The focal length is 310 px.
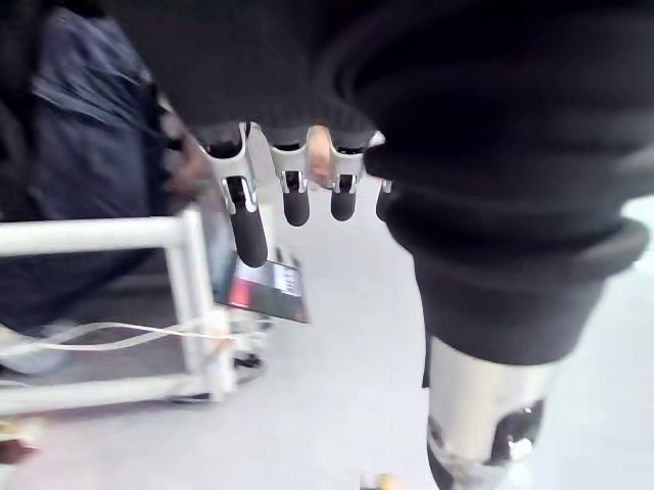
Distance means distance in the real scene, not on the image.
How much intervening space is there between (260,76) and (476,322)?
3.04 inches

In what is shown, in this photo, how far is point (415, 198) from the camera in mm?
64

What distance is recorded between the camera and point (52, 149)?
0.607 metres

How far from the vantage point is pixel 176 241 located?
0.587 m

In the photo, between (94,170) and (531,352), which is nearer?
(531,352)

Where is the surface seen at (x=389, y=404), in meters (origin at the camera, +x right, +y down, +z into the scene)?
(0.130, 0.353, 0.734)

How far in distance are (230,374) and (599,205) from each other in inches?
31.06

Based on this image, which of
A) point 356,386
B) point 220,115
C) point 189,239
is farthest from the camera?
point 356,386

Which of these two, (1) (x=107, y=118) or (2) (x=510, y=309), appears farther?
(1) (x=107, y=118)

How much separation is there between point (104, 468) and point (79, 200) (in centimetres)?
53.9

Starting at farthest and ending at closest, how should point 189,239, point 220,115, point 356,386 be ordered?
point 356,386 > point 189,239 > point 220,115

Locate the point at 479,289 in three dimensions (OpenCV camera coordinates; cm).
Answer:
(3.5, 0.8, 7.4)

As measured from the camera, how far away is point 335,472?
23.38 inches

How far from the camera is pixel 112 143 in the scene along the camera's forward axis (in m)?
0.641

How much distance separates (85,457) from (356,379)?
0.580 m

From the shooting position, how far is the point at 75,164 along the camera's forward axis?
631 mm

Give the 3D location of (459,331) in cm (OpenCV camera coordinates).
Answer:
(3.5, 2.1, 8.8)

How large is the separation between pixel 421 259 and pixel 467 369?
0.083 metres

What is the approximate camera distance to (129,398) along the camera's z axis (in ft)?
2.229

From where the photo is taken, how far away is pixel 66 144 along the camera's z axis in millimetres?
605

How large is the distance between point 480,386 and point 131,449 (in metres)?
0.747

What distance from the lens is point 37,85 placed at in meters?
0.540

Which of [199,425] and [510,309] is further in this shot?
[199,425]
